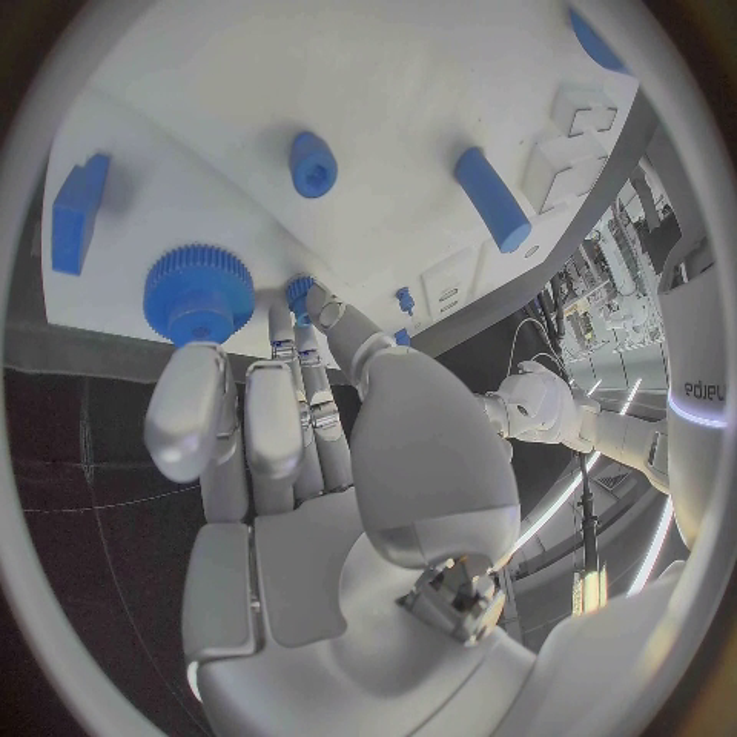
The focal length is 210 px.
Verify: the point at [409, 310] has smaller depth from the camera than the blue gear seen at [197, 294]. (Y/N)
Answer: N
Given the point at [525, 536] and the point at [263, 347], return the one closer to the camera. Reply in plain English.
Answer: Going with the point at [263, 347].
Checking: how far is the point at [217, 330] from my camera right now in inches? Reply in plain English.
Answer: That's 3.7 in.
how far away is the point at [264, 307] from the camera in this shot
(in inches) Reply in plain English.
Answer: Somewhere near 5.2 in.
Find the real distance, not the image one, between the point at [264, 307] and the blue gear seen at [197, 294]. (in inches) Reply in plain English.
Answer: It comes to 2.2 in.
